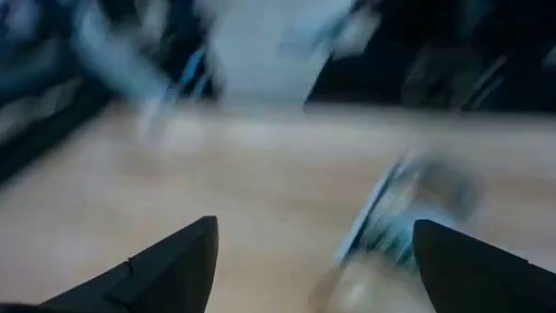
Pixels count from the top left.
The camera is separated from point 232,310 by 20.8 cm.
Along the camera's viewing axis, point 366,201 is 25.1 cm out.
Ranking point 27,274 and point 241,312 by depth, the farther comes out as point 27,274.
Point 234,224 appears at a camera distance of 26.3 cm.
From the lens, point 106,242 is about 27.7 cm away.
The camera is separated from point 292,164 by 30.2 cm.
